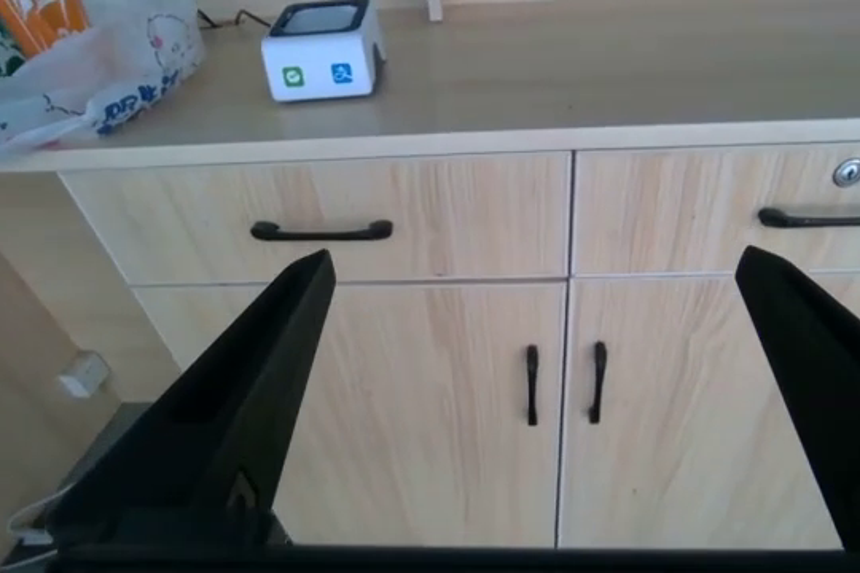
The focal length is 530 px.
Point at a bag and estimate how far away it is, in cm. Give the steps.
Pixel: (112, 69)
Edge pixels: (85, 30), (106, 134)
Size in pixels = sqrt((106 - 85)**2 + (134 - 30)**2) = 106 px
Actual size ~ 8.9 cm
Distance from the camera = focal length * actual size / size in pixels = 530 * 8.9 / 106 = 44.5 cm
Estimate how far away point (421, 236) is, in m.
0.479
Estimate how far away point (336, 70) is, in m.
0.468
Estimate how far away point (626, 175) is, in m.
0.441
